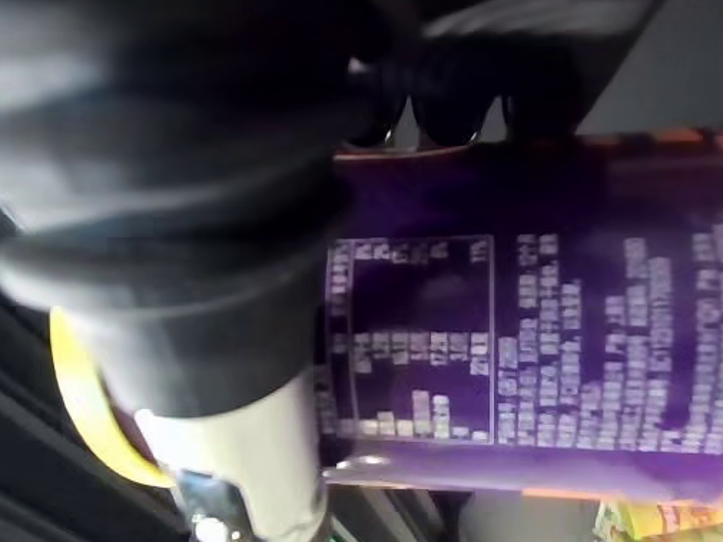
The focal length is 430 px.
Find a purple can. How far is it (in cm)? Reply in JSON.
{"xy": [593, 318], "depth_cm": 7.1}
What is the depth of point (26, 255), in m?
0.052
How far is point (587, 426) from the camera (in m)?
0.076
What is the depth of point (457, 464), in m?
0.083
